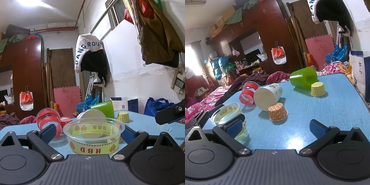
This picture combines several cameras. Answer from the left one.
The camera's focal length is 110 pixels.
What's the depth of the surface at (64,77) in this frame? In meters, please. Reply in plain English.
I'd say 2.87m.
The surface at (101,53) or the surface at (62,36): which one is nearer the camera? Reply in plain English.
Closer: the surface at (101,53)
In terms of distance from the camera, by what margin does the surface at (34,92) exceed the surface at (57,122)? In meters, please. Reply in plain English.
By about 1.92m.
